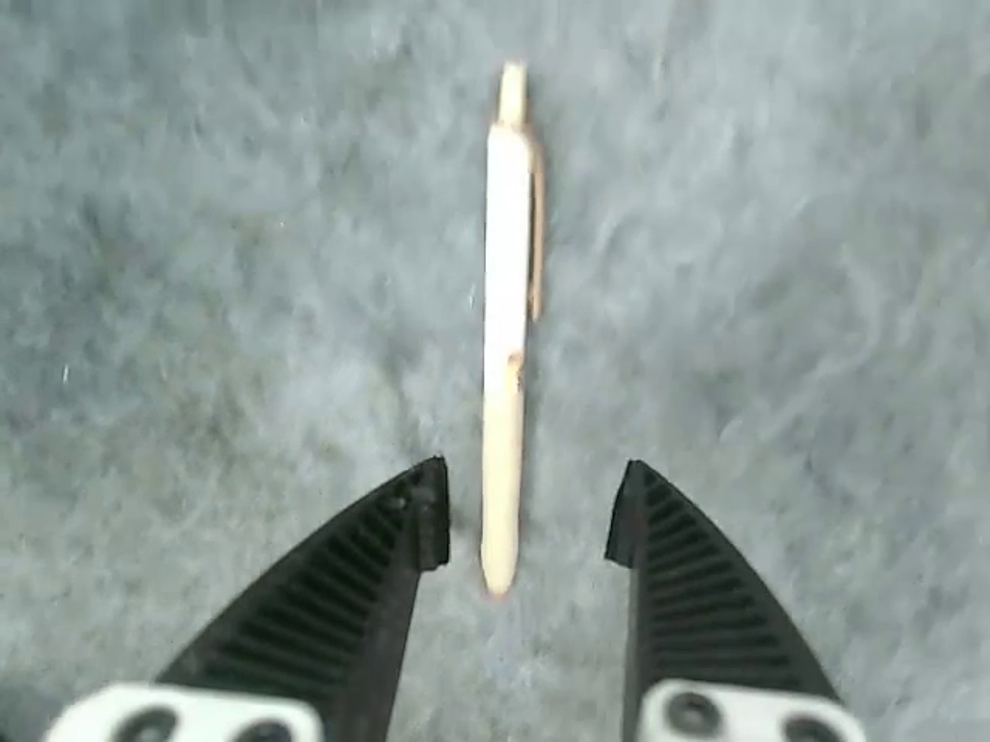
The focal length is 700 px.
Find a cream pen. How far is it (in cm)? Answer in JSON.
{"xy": [509, 309], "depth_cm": 18.2}
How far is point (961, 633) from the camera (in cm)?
22.8
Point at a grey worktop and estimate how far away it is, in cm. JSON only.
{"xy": [187, 232], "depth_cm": 17.6}
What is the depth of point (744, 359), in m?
0.193
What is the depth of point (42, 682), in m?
0.221
